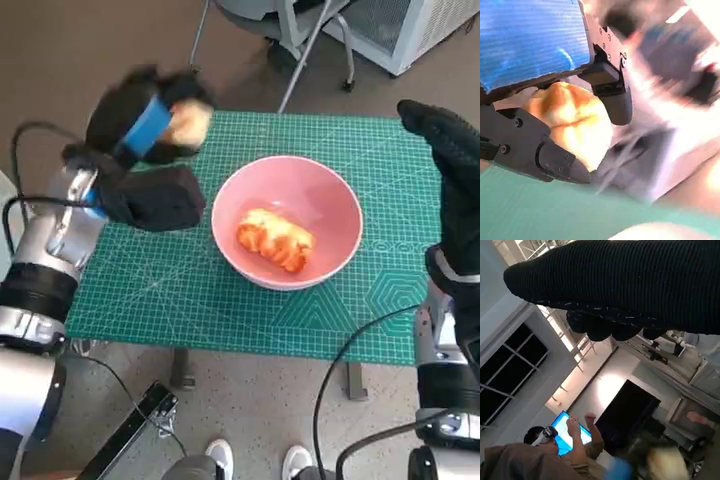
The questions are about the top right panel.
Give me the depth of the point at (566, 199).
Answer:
13.3 in.
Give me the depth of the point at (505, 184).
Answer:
13.2 in.
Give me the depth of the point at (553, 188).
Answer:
14.1 in.
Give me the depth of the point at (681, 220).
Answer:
14.1 in.
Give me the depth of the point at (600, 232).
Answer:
11.4 in.
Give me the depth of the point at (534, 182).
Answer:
14.2 in.
